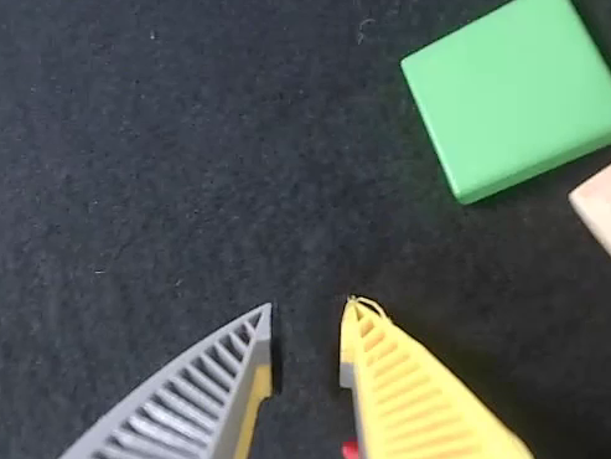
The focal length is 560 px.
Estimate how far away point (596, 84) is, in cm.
11.0
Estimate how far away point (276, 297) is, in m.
0.140
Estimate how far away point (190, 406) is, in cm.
9.5
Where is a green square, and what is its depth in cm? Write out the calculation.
Pixel: (517, 88)
Endpoints: (476, 20), (551, 169)
Apparent size = √((551 − 476)² + (169 − 20)²) = 167 px
Real size ≈ 3.6 cm
Depth = focal length × real size / apparent size = 560 × 3.6 / 167 = 12.1 cm
